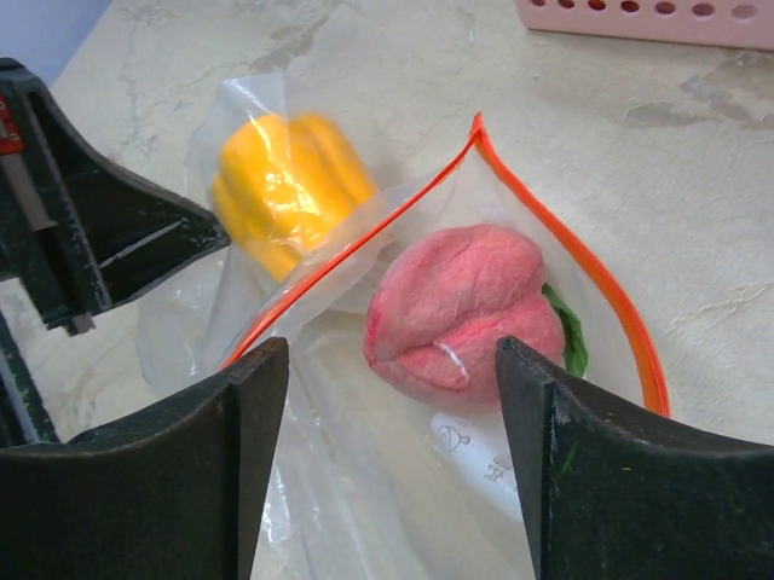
- Suppose the yellow bell pepper seen at x=292, y=180 was the goal and the gripper had been traveling to the left as the camera sees it. Has it overshot or stopped short?
1. stopped short
2. overshot
- 1. stopped short
- If the yellow bell pepper seen at x=292, y=180 slid straight toward the gripper, which way would it move across this image, right or left?
1. left
2. right
- 2. right
